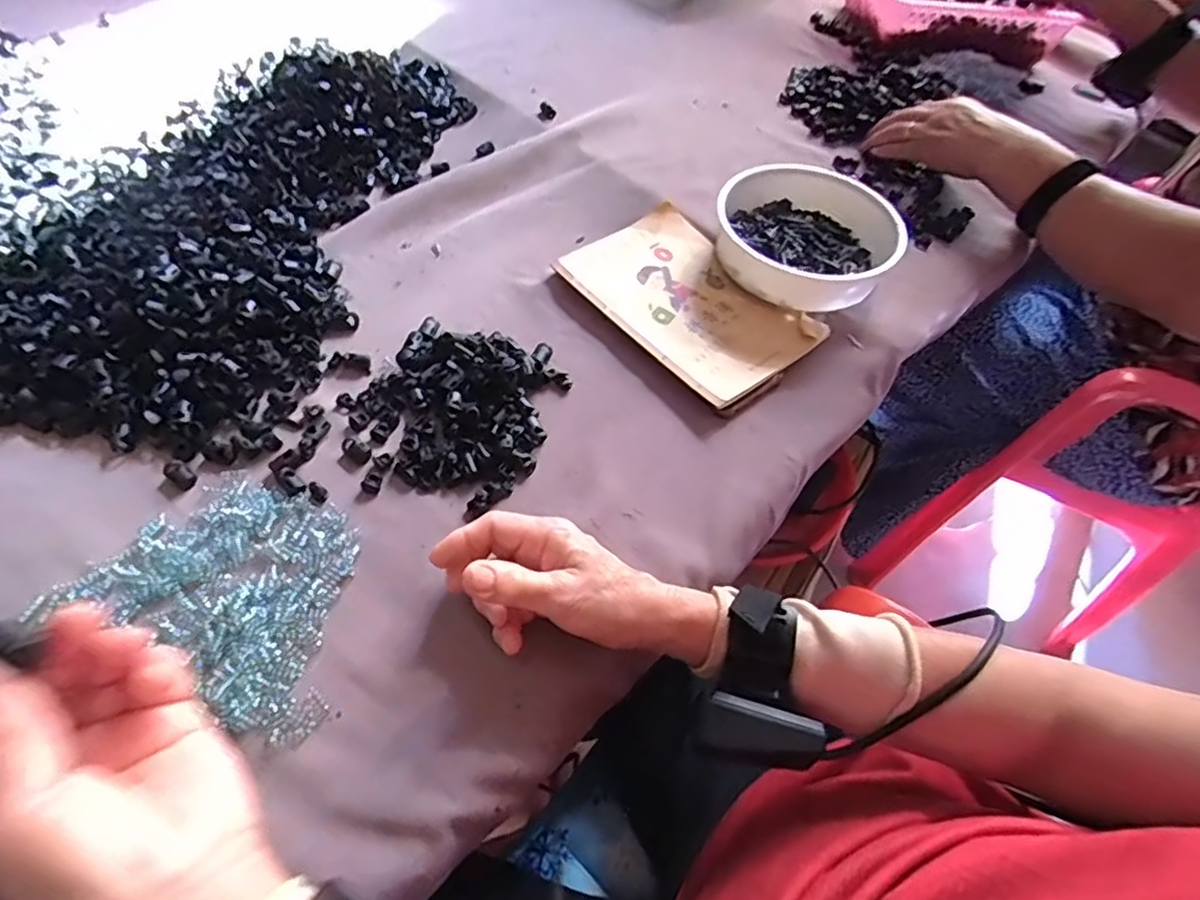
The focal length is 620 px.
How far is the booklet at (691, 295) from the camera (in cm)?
55.2
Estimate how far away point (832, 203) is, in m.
0.555
